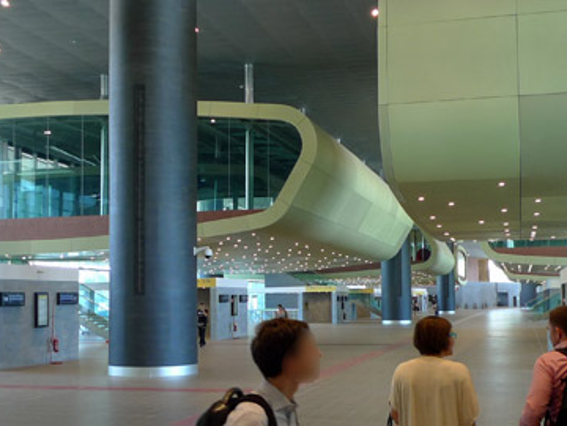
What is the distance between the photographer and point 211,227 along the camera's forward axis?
33.6 metres

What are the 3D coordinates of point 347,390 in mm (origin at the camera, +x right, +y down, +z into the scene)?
(1119, 3113, 16840)

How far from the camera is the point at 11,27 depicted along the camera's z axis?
30.7 metres

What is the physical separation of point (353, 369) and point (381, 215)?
26.3 metres

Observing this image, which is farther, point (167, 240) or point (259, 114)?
point (259, 114)

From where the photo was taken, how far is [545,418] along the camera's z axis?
5.10 m

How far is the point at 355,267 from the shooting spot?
7963cm

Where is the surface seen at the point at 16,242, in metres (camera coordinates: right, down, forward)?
(-10.21, 1.11, 36.53)

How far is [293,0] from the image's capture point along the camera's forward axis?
94.3ft

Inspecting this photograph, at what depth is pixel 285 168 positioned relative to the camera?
3381 cm

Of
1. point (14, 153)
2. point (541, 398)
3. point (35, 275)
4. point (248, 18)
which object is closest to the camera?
point (541, 398)

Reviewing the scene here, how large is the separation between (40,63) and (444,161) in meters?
20.9

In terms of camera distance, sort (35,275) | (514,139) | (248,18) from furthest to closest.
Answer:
(248,18), (35,275), (514,139)

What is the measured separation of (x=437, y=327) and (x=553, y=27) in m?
13.6

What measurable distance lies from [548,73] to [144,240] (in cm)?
892

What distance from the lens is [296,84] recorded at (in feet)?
129

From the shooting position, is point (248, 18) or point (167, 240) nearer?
point (167, 240)

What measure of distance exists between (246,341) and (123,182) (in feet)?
54.5

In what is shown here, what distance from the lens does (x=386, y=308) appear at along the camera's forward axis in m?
59.8

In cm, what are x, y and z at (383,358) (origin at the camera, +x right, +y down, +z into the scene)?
(264, 384, 2531)

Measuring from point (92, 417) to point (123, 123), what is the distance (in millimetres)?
8839

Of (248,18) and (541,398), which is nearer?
(541,398)

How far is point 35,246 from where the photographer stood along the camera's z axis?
36.2 metres
